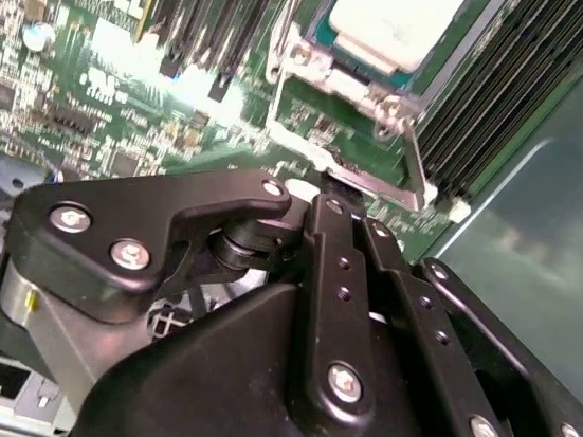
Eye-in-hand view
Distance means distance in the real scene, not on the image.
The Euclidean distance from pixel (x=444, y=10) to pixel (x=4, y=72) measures 0.18m.
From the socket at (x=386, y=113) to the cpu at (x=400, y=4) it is 0.04m.
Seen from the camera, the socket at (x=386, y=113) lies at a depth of 0.18m.
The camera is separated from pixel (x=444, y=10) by 0.16m.
